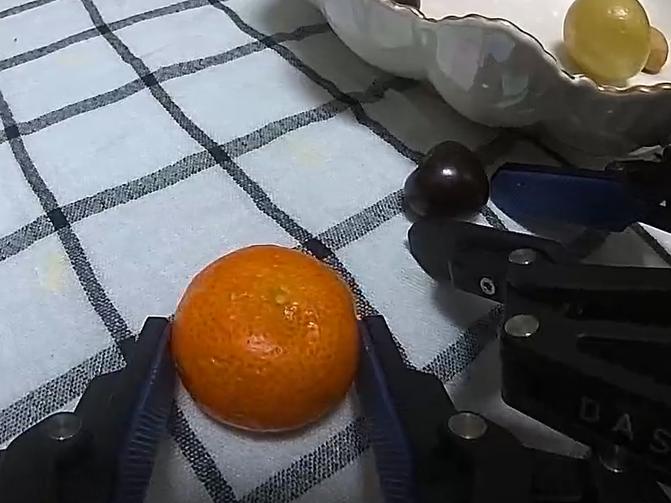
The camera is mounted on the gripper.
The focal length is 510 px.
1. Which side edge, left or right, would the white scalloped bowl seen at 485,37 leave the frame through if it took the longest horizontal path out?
left
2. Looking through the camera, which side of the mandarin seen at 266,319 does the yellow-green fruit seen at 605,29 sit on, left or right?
right
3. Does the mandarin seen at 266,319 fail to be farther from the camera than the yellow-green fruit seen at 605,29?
yes
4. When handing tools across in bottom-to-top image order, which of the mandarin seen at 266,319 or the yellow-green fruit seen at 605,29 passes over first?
the mandarin
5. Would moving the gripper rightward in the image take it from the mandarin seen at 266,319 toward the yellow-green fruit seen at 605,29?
yes
